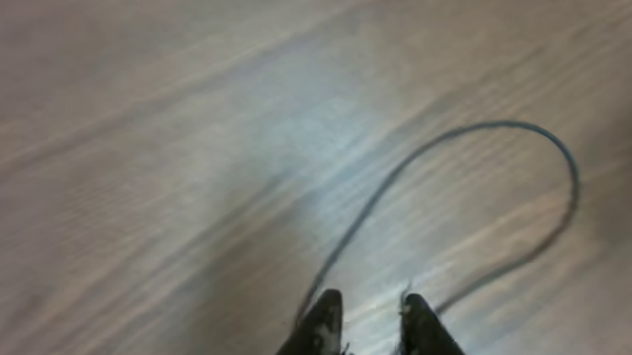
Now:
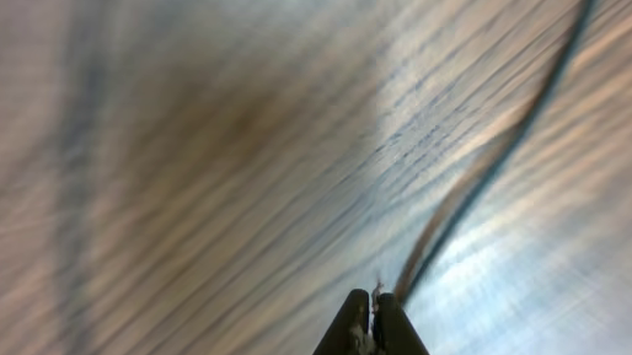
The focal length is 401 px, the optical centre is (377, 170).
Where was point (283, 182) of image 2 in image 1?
[371, 251]
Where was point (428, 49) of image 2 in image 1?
[438, 206]
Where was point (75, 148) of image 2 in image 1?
[295, 221]
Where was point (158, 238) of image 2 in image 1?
[313, 267]
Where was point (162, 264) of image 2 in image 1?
[311, 279]
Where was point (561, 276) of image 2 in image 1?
[493, 329]
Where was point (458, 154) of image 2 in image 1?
[446, 253]
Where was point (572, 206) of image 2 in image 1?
[499, 290]
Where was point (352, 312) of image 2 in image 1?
on the gripper
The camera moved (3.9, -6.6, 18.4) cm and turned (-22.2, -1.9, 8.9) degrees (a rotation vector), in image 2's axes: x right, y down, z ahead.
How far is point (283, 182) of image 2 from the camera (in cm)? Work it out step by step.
In image 1: (371, 251)
Lens distortion: small
Corrected for the turn = (371, 251) rotated by (22.2, 1.9, -8.9) degrees = (385, 93)
Shift in x = 385 - 283 = 102 px
Pixels from centre = 385 - 377 = 8 px
Depth = (focal length * move right - pixels from centre * move ahead) / shift = (401 * 3.9 - 8 * 18.4) / 102 = (1563.9 - 147.2) / 102 = 1416.7 / 102 = 13.9 cm
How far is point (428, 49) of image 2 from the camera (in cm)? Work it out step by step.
In image 1: (438, 206)
Lens distortion: small
Corrected for the turn = (438, 206) rotated by (22.2, 1.9, -8.9) degrees = (447, 35)
Shift in x = 447 - 428 = 19 px
Pixels from centre = 447 - 377 = 70 px
Depth = (focal length * move right - pixels from centre * move ahead) / shift = (401 * 3.9 - 70 * 18.4) / 19 = (1563.9 - 1288) / 19 = 275.9 / 19 = 14.5 cm
